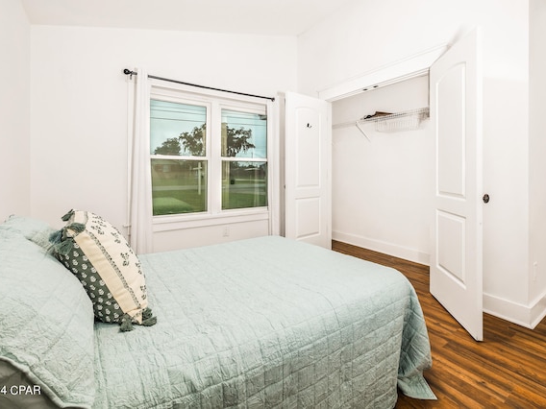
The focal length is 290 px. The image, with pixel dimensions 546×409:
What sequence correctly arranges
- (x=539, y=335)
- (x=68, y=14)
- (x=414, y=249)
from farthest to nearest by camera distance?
(x=414, y=249) → (x=68, y=14) → (x=539, y=335)

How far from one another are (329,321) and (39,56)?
3297mm

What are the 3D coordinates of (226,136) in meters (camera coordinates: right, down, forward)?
(-0.61, -0.88, 3.75)

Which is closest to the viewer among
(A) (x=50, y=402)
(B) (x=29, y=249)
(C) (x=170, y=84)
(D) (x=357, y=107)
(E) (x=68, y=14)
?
(A) (x=50, y=402)

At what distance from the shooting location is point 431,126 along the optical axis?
2612 millimetres

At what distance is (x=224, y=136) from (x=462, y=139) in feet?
8.65

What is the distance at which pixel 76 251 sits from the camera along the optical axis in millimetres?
1036

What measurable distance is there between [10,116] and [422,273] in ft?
13.4

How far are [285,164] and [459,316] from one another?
2358 mm

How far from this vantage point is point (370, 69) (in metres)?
3.13

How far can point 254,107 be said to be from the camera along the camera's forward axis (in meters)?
3.87

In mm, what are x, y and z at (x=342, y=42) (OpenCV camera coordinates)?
(841, -1954, 3449)

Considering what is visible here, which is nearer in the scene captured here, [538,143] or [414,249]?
[538,143]

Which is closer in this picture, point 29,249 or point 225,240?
point 29,249

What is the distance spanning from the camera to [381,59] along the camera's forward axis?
3.02 m

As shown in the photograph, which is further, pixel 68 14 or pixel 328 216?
pixel 328 216

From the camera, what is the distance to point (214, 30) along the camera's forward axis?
3.40 metres

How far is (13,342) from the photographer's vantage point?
0.62 metres

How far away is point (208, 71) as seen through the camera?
3.47 meters

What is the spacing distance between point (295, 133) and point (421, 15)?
1696mm

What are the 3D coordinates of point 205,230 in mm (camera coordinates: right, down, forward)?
(-835, 326, 3557)

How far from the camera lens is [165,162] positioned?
133 inches

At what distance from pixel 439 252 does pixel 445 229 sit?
0.24 m
